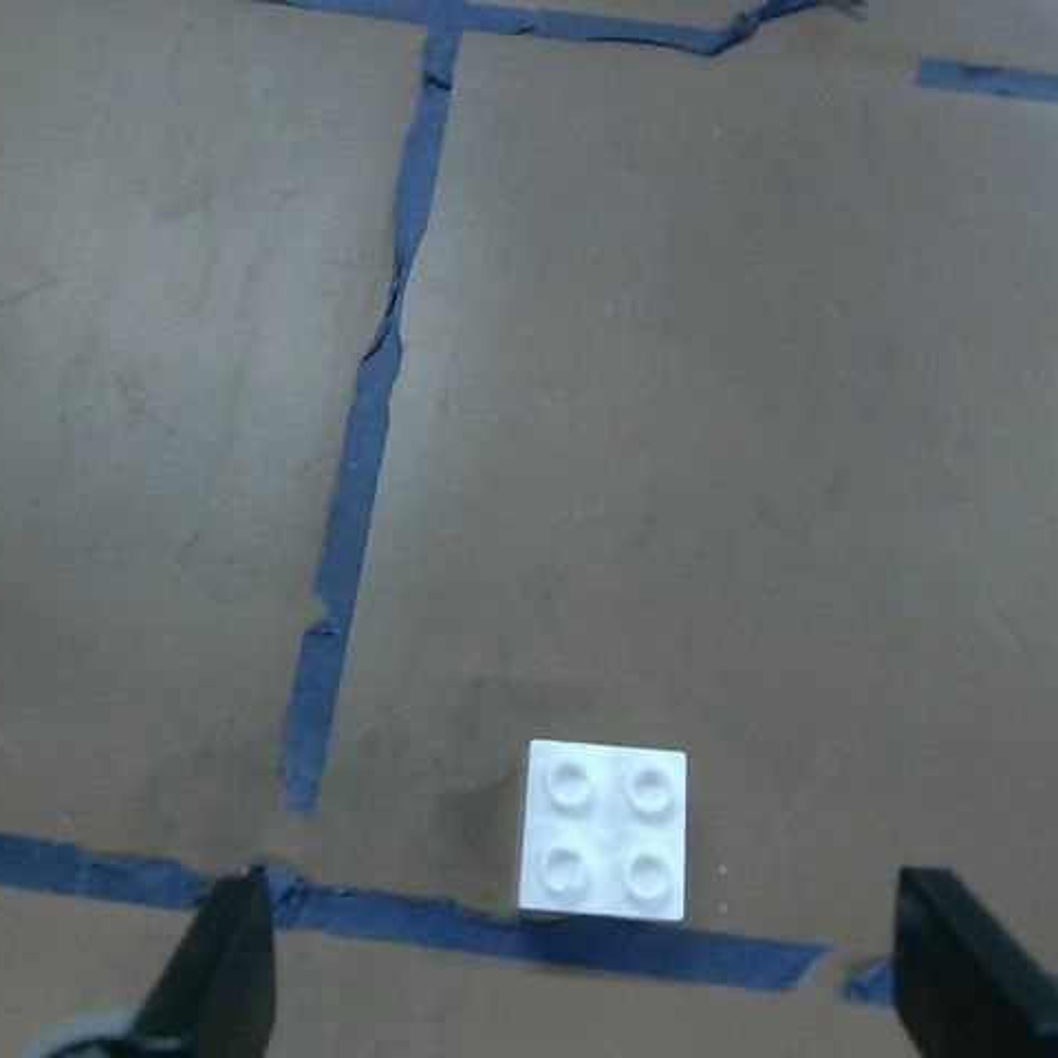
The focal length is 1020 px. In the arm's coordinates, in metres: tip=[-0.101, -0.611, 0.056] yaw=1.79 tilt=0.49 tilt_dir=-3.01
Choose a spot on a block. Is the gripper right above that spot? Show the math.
Block: pixel (602, 814)
Where the gripper would land: (559, 912)
Gap right in the picture ≈ 0.008 m
Gap up in the picture ≈ 0.018 m
Picture right, in the arm's axes = (cos(yaw), sin(yaw)) = (cos(1.79), sin(1.79)) = (-0.217, 0.976)
Picture up, in the arm's axes = (-sin(yaw), cos(yaw)) = (-0.976, -0.217)
Move = gap right · picture right + gap up · picture up = 0.008 · (-0.217, 0.976) + 0.018 · (-0.976, -0.217) = (-0.019, 0.004) m
Target = tip + move = (-0.101, -0.611) + (-0.019, 0.004) = (-0.120, -0.607) m
Length of the move = √((-0.019)² + 0.004²) = 0.019 m
Lined up (within 0.02 m)? 0.019 < 0.02, so yes
